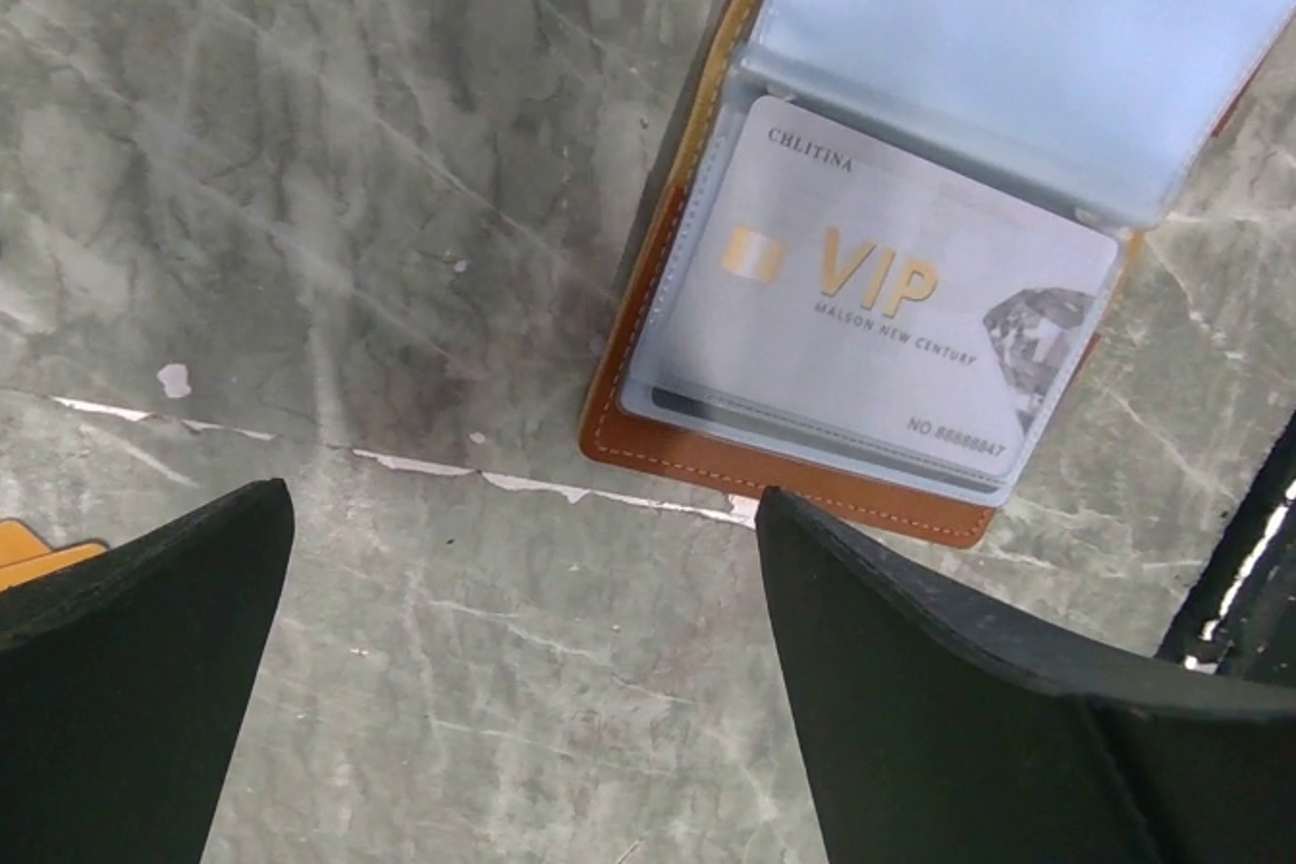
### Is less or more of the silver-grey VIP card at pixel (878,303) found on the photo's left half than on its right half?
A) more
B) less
B

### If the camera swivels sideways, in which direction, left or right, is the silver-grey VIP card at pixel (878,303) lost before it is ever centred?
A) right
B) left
B

